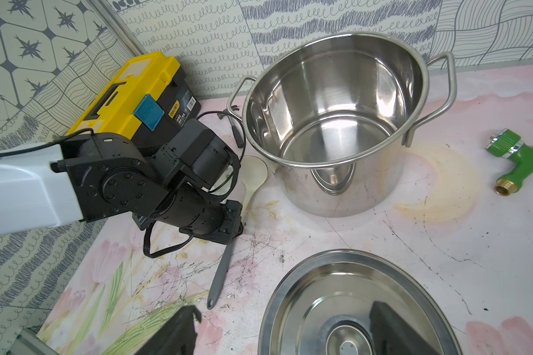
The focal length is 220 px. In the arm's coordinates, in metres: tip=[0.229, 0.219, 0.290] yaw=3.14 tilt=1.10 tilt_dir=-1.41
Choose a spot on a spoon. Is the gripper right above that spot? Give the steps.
Spoon: at (222, 269)
Going straight down, the gripper lands at: (340, 342)
Gap right in the picture ≈ -0.203 m
Gap up in the picture ≈ 0.109 m
Picture right, in the arm's axes = (cos(yaw), sin(yaw)) = (cos(3.14), sin(3.14)) = (-1.000, 0.002)
Picture up, in the arm's axes = (-sin(yaw), cos(yaw)) = (-0.002, -1.000)
Move = gap right × picture right + gap up × picture up = -0.203 × (-1.000, 0.002) + 0.109 × (-0.002, -1.000) = (0.203, -0.109) m
Target = tip + move = (0.229, 0.219) + (0.203, -0.109) = (0.432, 0.110) m
Length of the move = √(0.203² + (-0.109)²) = 0.230 m
Lined up (within 0.02 m)? 0.230 ≥ 0.02, so no
